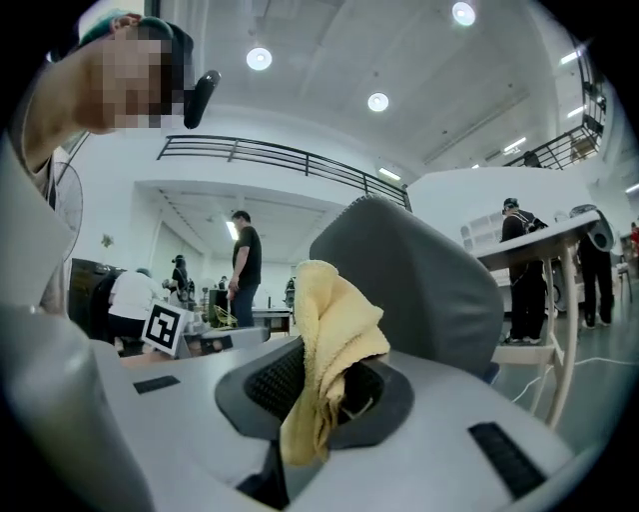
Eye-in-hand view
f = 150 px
What's the camera's distance to pixel (376,123)? Report lengths in feet. Answer in JSON.
Answer: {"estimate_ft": 12.2}
Which is farther from the spot the photo was taken from, pixel (299,215) or pixel (369,270)? Answer in JSON.
Answer: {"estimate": "pixel (299,215)"}
Tell me the distance between the camera and pixel (421,210). Report lengths in feet. Answer in JSON.
Answer: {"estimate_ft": 11.3}
Compute the depth of pixel (367,126) in camera coordinates. Report lengths in feet. Answer in JSON.
Answer: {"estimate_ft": 12.3}
depth from camera for pixel (216,296)
Report lengths in feet. Answer in JSON.
Answer: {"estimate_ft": 12.5}
Give me the depth of pixel (364,138). Report lengths in feet. Answer in JSON.
Answer: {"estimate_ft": 12.9}
